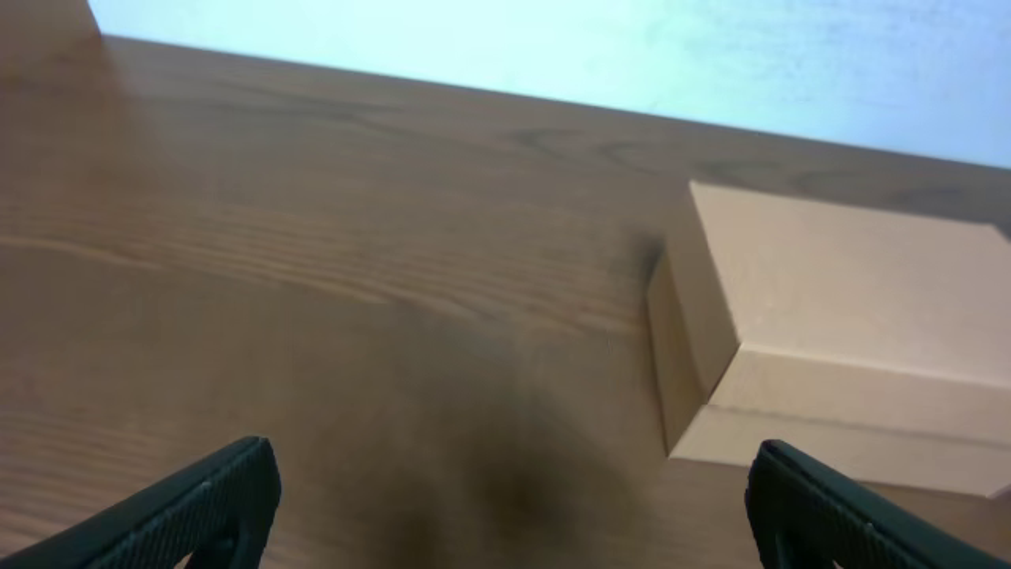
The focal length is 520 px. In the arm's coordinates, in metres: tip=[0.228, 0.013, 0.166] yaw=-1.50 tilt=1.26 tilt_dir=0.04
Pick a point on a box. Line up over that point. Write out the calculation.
Box: pixel (830, 307)
Spot straight below the gripper: below the image
Gap right in the image: about 0.160 m
Gap up in the image: about 0.123 m
Image right, in the arm's axes = (cos(yaw), sin(yaw)) = (cos(-1.50), sin(-1.50)) = (0.071, -0.997)
Image up, in the arm's axes = (-sin(yaw), cos(yaw)) = (0.997, 0.071)
Move = gap right * image right + gap up * image up = 0.160 * (0.071, -0.997) + 0.123 * (0.997, 0.071) = (0.134, -0.151) m
New position = tip + move = (0.228, 0.013) + (0.134, -0.151) = (0.362, -0.138) m
Length of the move = sqrt(0.134^2 + (-0.151)^2) = 0.202 m
Lined up to begin with (within 0.02 m)? 0.202 >= 0.02, so no
